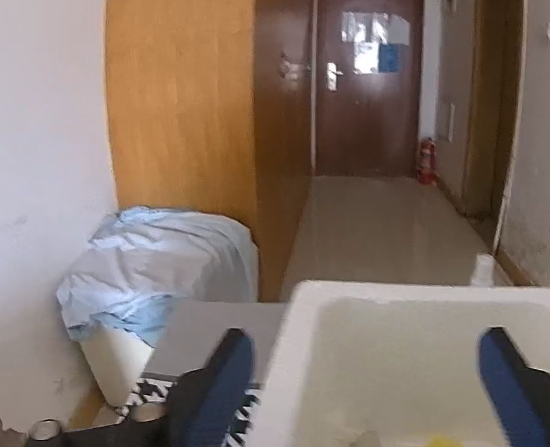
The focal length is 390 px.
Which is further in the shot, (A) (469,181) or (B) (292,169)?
(A) (469,181)

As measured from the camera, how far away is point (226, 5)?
45.89 inches

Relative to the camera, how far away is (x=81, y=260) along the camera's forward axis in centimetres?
119.7

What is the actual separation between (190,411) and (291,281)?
6.504 ft

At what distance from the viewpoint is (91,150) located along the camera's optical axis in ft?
4.25

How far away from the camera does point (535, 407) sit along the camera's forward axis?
0.06 metres

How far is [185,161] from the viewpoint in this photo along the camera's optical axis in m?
1.39

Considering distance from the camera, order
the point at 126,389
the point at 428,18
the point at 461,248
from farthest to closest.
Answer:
1. the point at 428,18
2. the point at 461,248
3. the point at 126,389

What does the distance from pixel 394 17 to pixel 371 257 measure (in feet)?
8.04

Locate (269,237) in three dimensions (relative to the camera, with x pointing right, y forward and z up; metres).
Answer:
(-0.023, 1.662, -0.059)

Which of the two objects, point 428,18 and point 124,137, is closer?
point 124,137

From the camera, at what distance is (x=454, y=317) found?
8.46 inches

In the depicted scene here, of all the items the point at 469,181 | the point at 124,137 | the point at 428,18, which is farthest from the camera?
the point at 428,18

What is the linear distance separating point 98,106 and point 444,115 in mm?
2933

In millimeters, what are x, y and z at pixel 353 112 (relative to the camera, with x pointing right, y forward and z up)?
(737, 3632, 1081)

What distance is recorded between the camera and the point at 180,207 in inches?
57.78

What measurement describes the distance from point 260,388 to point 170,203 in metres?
1.19

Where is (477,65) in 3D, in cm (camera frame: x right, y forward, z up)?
(135.2, 227.8, 112.6)

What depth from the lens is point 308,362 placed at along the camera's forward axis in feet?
0.58

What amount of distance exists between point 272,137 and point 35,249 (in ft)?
3.54

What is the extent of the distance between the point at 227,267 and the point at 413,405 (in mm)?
1031

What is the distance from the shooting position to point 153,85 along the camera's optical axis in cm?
130.4

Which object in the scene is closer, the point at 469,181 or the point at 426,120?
the point at 469,181
